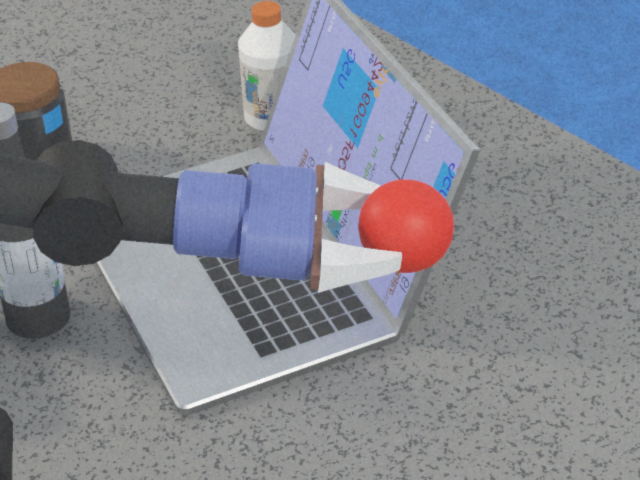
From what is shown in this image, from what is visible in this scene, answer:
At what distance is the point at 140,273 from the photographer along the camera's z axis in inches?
58.37

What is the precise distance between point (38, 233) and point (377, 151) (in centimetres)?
45.2

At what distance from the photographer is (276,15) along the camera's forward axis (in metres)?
1.602

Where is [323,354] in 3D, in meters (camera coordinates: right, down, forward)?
(0.003, 0.101, 1.390)

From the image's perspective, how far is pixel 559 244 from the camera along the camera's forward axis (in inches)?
59.51

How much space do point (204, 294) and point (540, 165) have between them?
1.269 feet

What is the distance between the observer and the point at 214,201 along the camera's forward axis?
3.505 ft

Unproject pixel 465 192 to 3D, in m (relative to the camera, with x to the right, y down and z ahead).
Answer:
(0.146, -0.048, 1.578)

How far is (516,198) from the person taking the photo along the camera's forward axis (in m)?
1.568

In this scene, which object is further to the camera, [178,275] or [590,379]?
[178,275]

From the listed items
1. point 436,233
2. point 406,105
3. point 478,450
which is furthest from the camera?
point 406,105

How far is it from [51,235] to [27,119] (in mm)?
520

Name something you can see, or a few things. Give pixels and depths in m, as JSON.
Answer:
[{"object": "laptop", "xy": [286, 322], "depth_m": 1.422}]

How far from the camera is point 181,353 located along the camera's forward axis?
1.397 meters

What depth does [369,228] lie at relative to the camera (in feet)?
3.536

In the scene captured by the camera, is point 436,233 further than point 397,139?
No

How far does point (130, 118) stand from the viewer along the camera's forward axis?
1697mm

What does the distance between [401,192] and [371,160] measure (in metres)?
0.371
